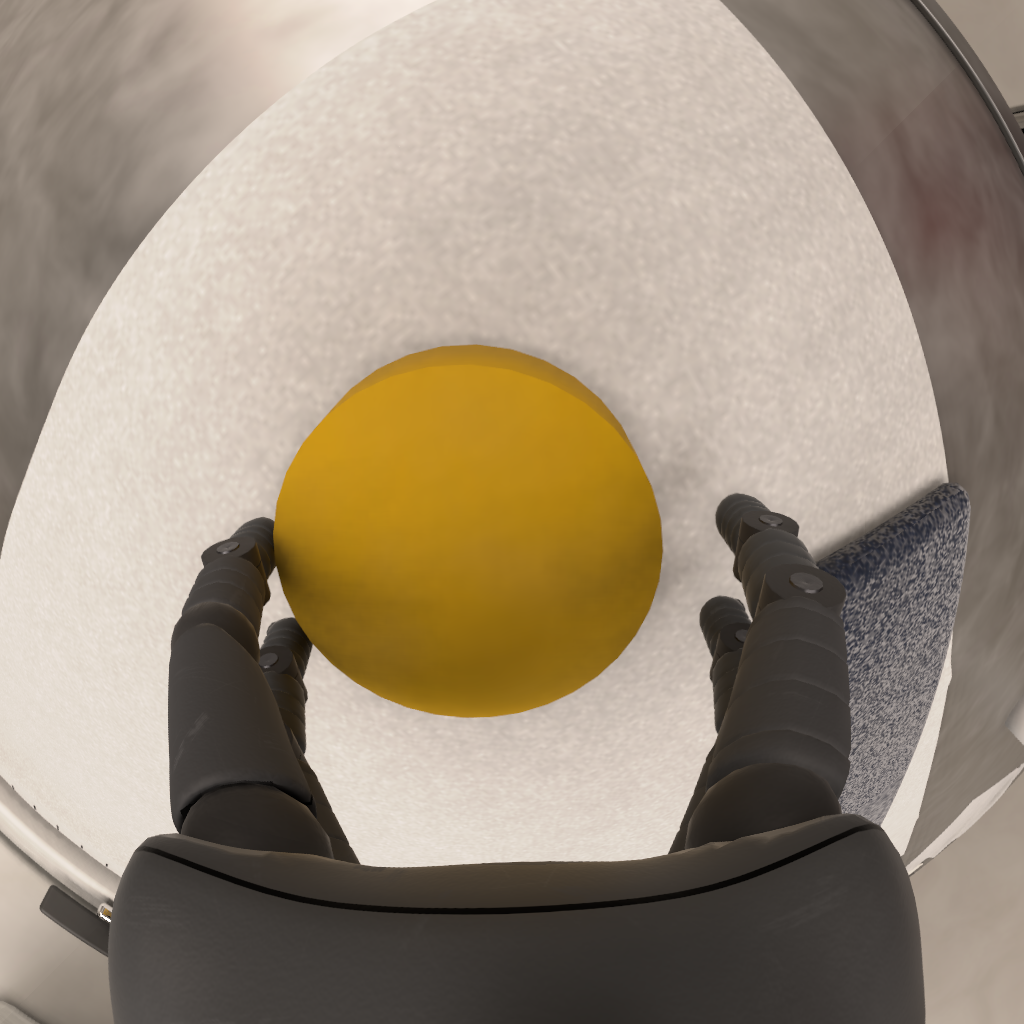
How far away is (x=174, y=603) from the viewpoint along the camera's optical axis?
0.17m

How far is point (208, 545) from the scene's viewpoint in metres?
0.16

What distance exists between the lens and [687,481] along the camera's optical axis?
0.16 metres

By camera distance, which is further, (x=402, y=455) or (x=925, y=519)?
(x=925, y=519)

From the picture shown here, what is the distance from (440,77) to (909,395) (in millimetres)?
236

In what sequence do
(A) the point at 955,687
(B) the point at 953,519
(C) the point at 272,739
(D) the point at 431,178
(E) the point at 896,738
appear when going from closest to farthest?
(C) the point at 272,739, (D) the point at 431,178, (B) the point at 953,519, (E) the point at 896,738, (A) the point at 955,687

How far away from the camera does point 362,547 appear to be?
0.10m

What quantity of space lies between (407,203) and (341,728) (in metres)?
0.23

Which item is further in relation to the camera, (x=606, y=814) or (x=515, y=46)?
(x=606, y=814)

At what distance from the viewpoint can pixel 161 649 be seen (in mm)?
183

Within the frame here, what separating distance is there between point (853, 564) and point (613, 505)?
135mm

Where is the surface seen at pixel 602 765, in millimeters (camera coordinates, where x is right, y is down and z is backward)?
(50, 139, -216)

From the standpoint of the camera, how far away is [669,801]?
23.6cm

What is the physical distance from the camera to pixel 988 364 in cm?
14.1

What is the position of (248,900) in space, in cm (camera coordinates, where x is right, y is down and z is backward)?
(-2.1, 3.1, -2.2)

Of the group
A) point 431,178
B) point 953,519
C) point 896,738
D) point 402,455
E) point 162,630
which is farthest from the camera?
point 896,738

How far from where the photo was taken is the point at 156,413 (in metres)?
0.14

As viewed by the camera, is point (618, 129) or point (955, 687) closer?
point (618, 129)

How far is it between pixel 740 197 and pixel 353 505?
0.17 meters

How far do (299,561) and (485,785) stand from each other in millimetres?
182

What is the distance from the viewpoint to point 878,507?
0.17 meters

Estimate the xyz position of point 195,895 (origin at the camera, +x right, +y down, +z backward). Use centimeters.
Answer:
(-2.5, 3.1, -2.0)

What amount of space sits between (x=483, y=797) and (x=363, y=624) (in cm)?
17.9
